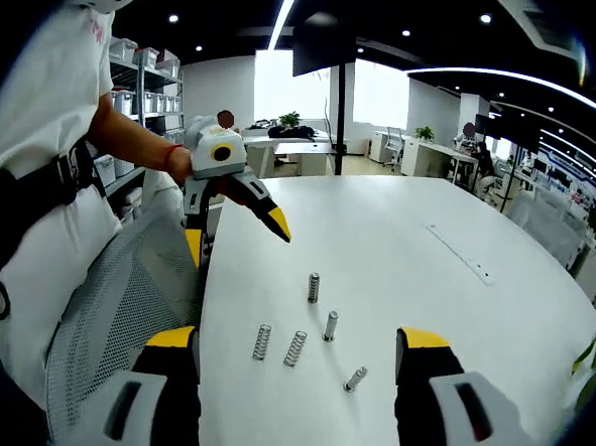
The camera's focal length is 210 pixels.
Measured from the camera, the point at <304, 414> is 166 millimetres away.
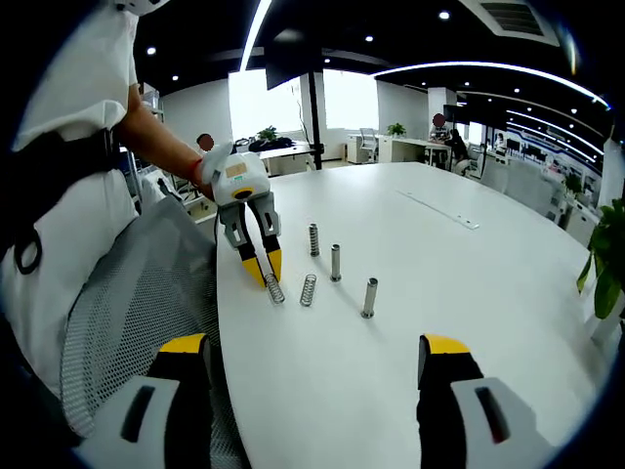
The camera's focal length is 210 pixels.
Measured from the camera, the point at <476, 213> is 491 millimetres away.
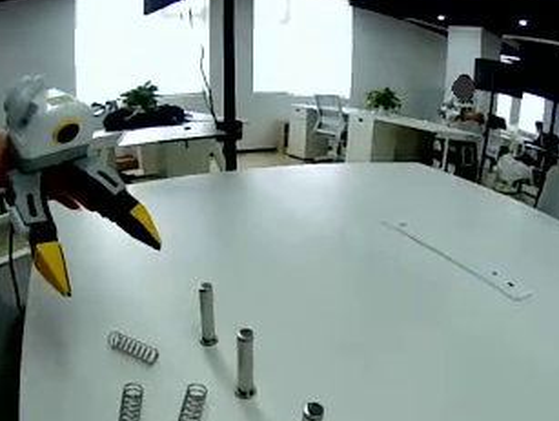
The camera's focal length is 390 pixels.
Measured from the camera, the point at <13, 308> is 350 millimetres away.
